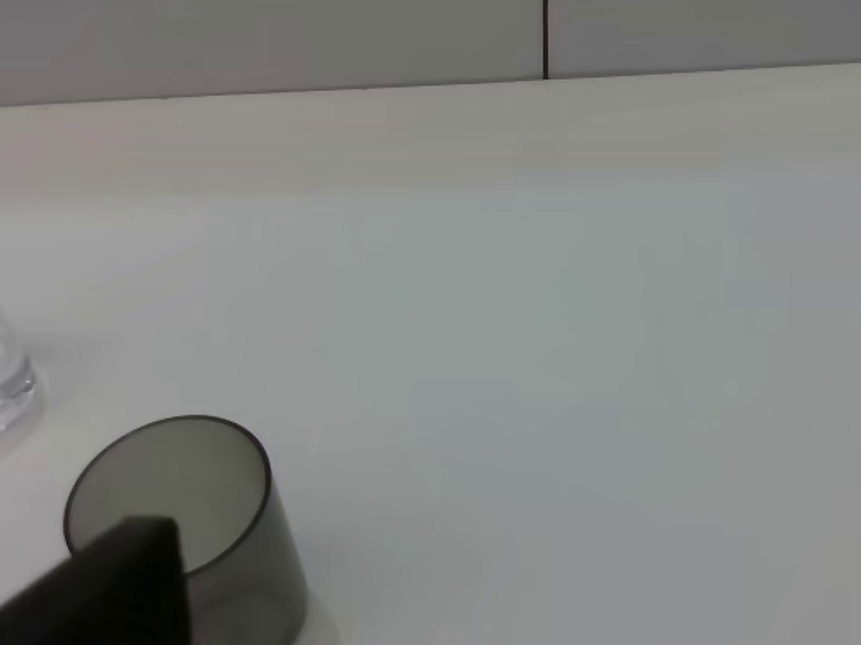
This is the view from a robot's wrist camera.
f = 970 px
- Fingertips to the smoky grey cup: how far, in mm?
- about 312 millimetres
